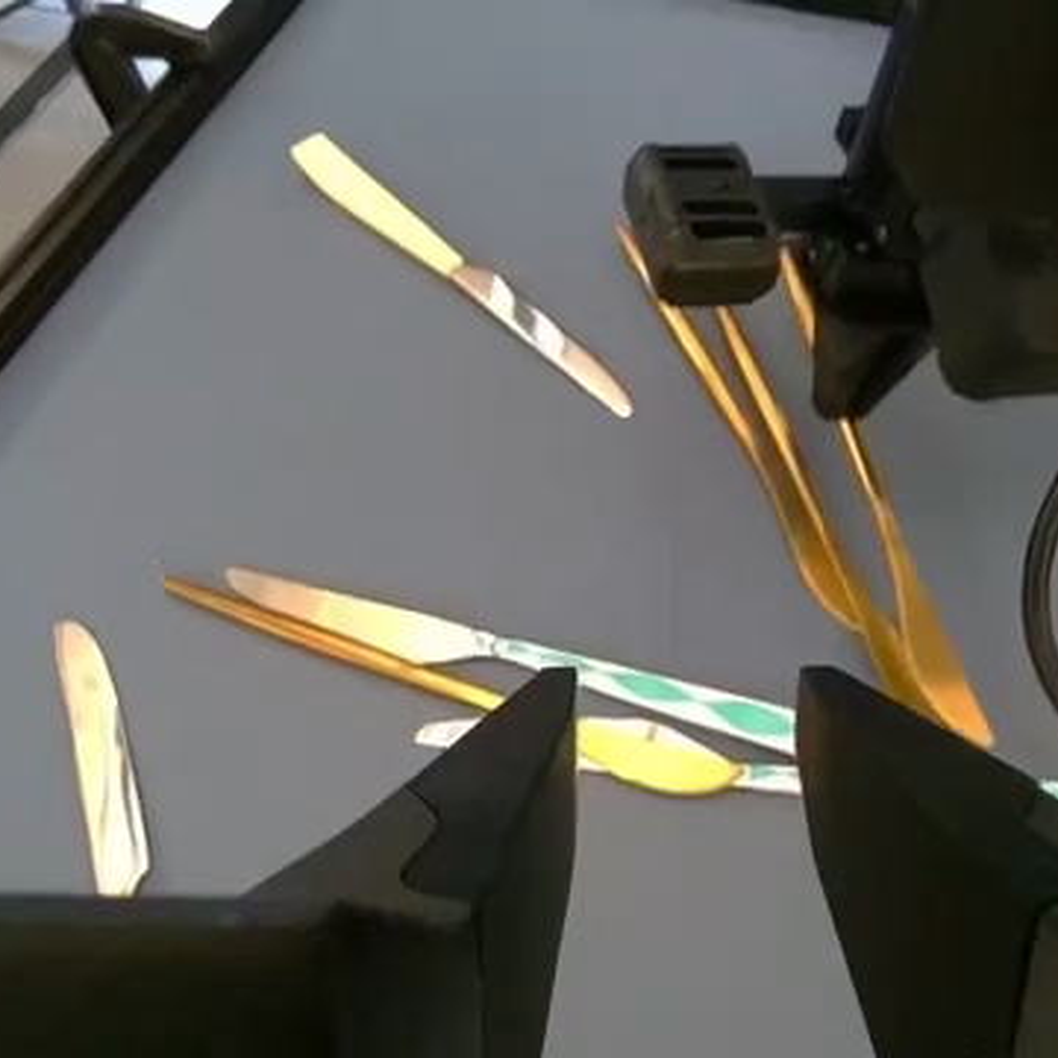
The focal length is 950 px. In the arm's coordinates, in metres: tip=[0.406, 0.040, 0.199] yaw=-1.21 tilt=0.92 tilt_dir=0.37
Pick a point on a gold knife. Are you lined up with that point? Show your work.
Gold knife: at (336, 174)
Where the gripper would land, going straight down: (644, 970)
Error right in the picture ≈ -0.138 m
Error up in the picture ≈ 0.343 m
Picture right, in the arm's axes = (cos(yaw), sin(yaw)) = (cos(-1.21), sin(-1.21)) = (0.353, -0.936)
Picture up, in the arm's axes = (-sin(yaw), cos(yaw)) = (0.936, 0.353)
Move = error right * picture right + error up * picture up = -0.138 * (0.353, -0.936) + 0.343 * (0.936, 0.353) = (0.272, 0.250) m
Target = tip + move = (0.406, 0.040) + (0.272, 0.250) = (0.678, 0.290) m
Distance to move = sqrt(0.272^2 + 0.250^2) = 0.369 m
Lined up (within 0.02 m)? 0.369 >= 0.02, so no
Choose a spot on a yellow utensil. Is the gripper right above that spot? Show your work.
Yellow utensil: at (668, 768)
Where the gripper would land, going straight down: (644, 970)
Error right in the picture ≈ 0.009 m
Error up in the picture ≈ 0.061 m
Picture right, in the arm's axes = (cos(yaw), sin(yaw)) = (cos(-1.21), sin(-1.21)) = (0.353, -0.936)
Picture up, in the arm's axes = (-sin(yaw), cos(yaw)) = (0.936, 0.353)
Move = error right * picture right + error up * picture up = 0.009 * (0.353, -0.936) + 0.061 * (0.936, 0.353) = (0.060, 0.013) m
Target = tip + move = (0.406, 0.040) + (0.060, 0.013) = (0.466, 0.053) m
Distance to move = sqrt(0.060^2 + 0.013^2) = 0.061 m
Lined up (within 0.02 m)? 0.061 >= 0.02, so no
